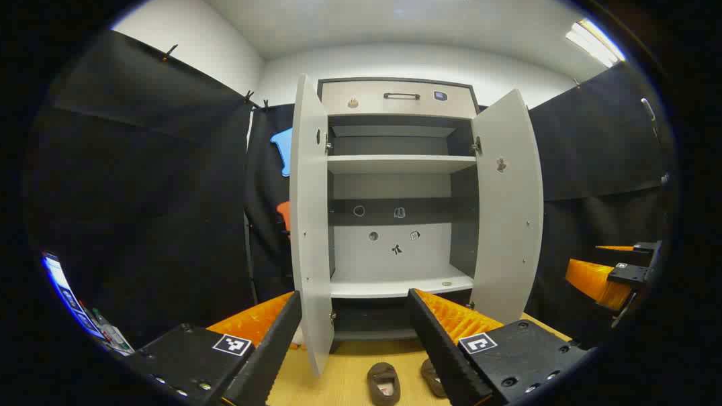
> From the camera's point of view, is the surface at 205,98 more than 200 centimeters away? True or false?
False.
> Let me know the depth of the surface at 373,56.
1.486 meters.
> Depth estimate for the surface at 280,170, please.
1.144 meters.
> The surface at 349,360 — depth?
0.563 meters.
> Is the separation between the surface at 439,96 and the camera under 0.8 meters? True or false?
True.
